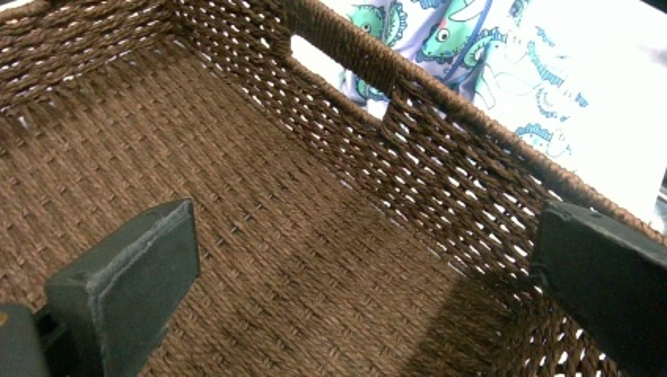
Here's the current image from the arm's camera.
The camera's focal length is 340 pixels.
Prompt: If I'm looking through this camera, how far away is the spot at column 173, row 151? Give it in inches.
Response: Around 10.1 in.

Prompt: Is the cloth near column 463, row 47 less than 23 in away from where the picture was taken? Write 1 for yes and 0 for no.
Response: 1

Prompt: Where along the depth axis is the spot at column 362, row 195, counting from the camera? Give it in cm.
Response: That's 26.2 cm.

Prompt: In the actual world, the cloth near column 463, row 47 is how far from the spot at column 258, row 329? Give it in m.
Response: Roughly 0.239 m.

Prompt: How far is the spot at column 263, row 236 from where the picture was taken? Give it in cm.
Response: I'd estimate 23.6 cm.

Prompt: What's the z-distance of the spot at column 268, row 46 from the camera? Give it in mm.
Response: It's 237 mm away.

